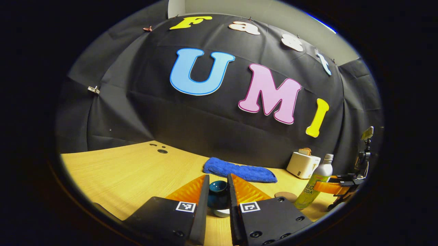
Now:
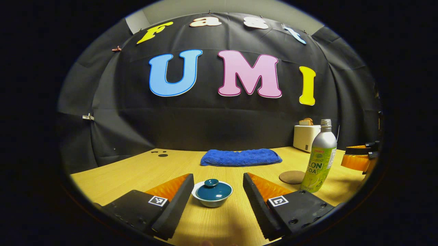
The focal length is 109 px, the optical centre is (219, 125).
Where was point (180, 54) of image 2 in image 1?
[212, 53]
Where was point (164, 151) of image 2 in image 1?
[163, 147]
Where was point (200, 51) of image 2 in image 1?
[232, 57]
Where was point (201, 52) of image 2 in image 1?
[233, 58]
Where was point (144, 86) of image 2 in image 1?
[163, 75]
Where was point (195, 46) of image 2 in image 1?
[228, 50]
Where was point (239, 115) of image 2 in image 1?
[249, 132]
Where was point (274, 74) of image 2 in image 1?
[293, 101]
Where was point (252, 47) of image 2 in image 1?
[282, 67]
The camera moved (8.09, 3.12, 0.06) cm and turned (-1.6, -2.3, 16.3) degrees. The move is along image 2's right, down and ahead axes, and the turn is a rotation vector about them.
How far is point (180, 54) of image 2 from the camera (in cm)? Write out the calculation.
Same point in image 1: (212, 53)
Lens distortion: too large to triangulate
Depth by eye ≈ 48.8 cm
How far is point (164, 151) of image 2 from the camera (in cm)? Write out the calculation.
Same point in image 1: (163, 147)
Lens distortion: too large to triangulate
Depth by eye ≈ 59.5 cm
